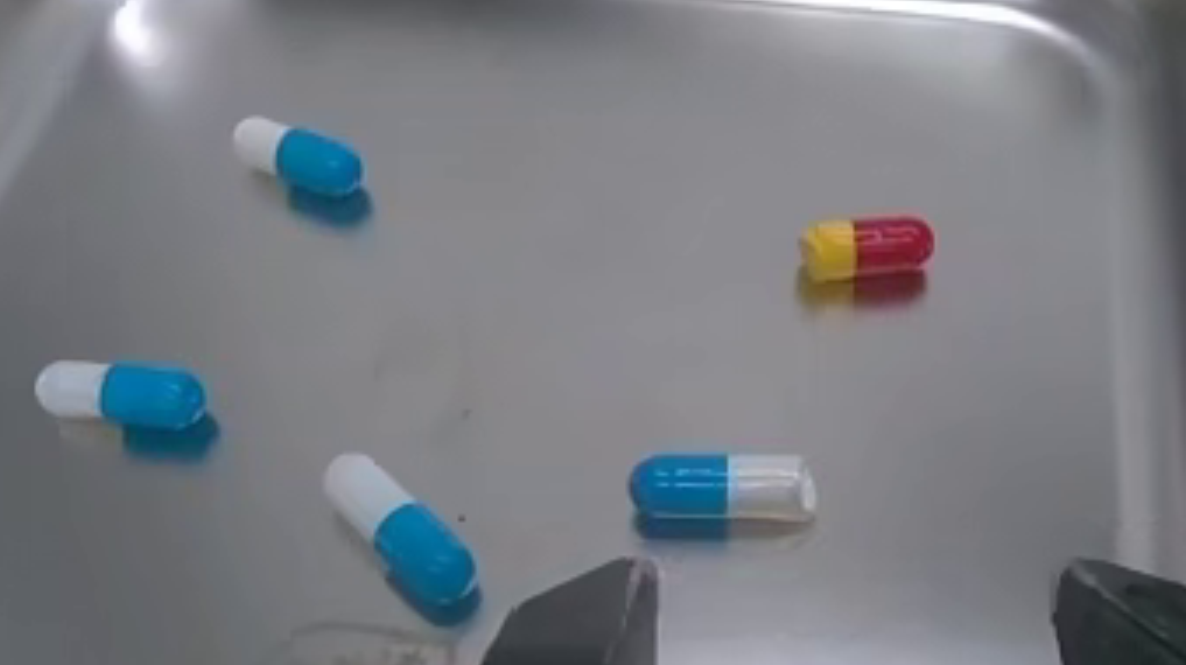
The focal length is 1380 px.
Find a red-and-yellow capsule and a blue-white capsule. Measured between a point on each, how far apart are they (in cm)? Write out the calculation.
Red-and-yellow capsule: at (851, 246), depth ≈ 17.7 cm
Blue-white capsule: at (127, 393), depth ≈ 16.2 cm
Gap in the image plane ≈ 8.9 cm
Depth gap = 17.7 - 16.2 = 1.5 cm
Distance = sqrt(gap in the image plane^2 + depth gap^2) = sqrt(8.9^2 + 1.5^2) = 9.0 cm
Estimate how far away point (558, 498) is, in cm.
16.1
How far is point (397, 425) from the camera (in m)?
0.167
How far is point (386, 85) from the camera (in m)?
0.204
